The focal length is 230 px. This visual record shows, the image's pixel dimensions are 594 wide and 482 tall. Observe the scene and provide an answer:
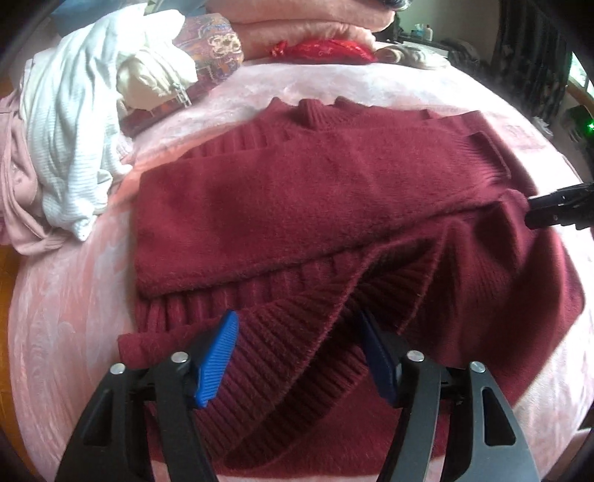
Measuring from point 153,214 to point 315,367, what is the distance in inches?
7.95

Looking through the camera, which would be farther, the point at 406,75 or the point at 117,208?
the point at 406,75

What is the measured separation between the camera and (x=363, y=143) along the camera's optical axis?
0.212 metres

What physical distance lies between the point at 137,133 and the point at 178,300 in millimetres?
422

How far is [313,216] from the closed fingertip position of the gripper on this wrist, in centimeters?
7.9

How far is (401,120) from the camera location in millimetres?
249

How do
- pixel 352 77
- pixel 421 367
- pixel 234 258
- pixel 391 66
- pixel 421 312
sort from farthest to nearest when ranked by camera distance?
pixel 391 66 → pixel 352 77 → pixel 234 258 → pixel 421 312 → pixel 421 367

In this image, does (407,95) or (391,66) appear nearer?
(407,95)

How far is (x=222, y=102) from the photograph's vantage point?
1.167ft

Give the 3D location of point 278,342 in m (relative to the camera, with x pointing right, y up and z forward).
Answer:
(-0.009, -0.045, 0.107)

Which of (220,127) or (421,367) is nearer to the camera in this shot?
(421,367)

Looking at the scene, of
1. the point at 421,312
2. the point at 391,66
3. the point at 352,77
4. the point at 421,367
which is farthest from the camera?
the point at 391,66

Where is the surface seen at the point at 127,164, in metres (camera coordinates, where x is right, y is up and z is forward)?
(-0.284, 0.147, 0.286)

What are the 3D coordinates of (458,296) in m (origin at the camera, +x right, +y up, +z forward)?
(0.112, -0.031, 0.127)

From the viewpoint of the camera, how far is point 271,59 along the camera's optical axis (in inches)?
18.92

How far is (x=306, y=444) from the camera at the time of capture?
10.3cm

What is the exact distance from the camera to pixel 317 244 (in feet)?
0.560

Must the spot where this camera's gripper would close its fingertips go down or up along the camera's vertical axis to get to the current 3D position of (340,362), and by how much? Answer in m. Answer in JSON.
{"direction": "down", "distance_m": 0.023}

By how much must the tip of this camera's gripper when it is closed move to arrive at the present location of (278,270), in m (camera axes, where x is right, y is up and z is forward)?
(-0.013, 0.021, 0.038)

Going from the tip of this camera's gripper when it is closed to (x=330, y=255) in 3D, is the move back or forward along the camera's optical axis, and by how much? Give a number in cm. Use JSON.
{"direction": "forward", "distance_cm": 4.0}

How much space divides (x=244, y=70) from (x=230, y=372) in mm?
674

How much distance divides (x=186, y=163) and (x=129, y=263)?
0.427 ft

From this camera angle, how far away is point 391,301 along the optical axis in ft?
0.363

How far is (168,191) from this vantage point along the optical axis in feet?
0.691

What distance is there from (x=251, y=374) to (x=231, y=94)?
0.488m

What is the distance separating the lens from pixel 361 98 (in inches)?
12.55

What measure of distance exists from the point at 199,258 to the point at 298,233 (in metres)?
0.082
